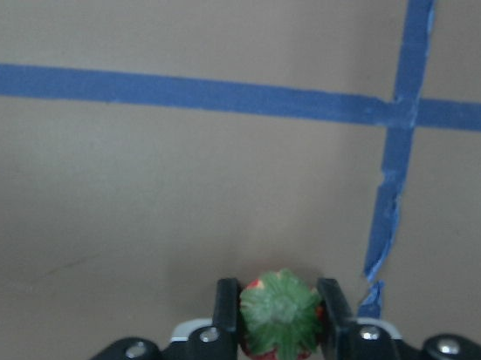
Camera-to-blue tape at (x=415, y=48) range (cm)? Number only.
13.8
